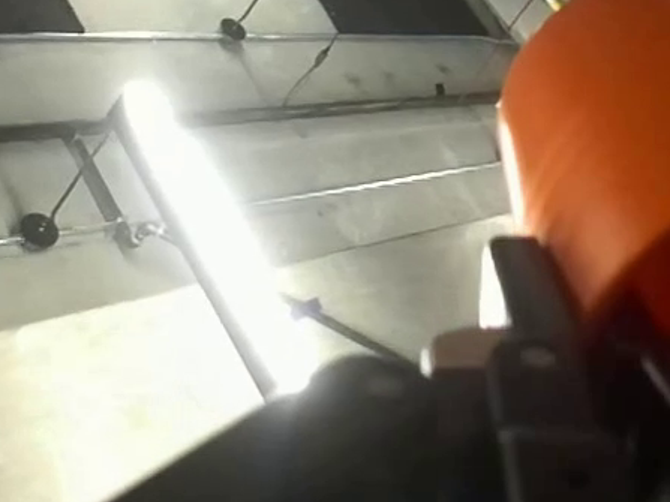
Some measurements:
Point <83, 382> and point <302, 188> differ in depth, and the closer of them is point <83, 382>.
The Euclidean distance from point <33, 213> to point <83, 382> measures 0.57 m.
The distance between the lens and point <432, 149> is 4.73 m.
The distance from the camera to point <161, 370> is 3.18 m.
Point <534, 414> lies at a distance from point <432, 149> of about 4.65 m.
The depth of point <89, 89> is 3.67 m.
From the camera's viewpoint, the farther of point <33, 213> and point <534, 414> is point <33, 213>.
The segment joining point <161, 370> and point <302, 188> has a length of 1.14 m.
